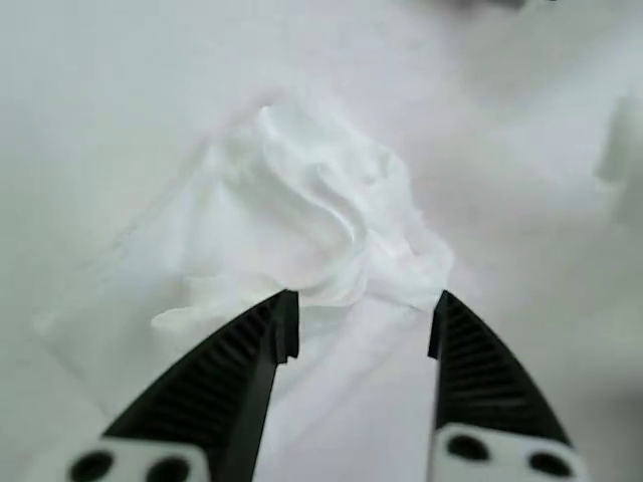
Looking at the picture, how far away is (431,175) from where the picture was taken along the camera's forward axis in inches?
7.91

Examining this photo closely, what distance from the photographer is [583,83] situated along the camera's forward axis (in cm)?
18.9

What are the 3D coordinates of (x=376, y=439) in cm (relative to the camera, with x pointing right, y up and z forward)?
(2.8, -9.9, 23.1)

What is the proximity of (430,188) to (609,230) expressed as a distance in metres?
0.081

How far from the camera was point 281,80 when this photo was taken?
0.196 metres

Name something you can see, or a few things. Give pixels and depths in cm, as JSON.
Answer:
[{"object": "crumpled white shirt", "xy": [322, 210], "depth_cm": 20.7}]

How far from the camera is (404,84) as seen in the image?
193mm

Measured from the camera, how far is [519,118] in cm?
19.4

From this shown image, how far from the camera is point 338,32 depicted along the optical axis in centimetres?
19.0

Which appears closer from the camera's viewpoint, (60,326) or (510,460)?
(510,460)

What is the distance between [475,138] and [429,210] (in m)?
0.036

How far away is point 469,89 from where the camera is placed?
0.631 feet

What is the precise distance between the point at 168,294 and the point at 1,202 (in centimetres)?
9.0

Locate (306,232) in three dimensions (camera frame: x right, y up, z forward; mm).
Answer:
(-7, 5, 210)

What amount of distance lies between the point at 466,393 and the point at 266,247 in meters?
0.137

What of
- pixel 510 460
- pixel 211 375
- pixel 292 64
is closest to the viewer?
pixel 510 460

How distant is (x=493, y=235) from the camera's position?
205 millimetres

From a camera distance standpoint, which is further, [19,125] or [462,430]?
[19,125]
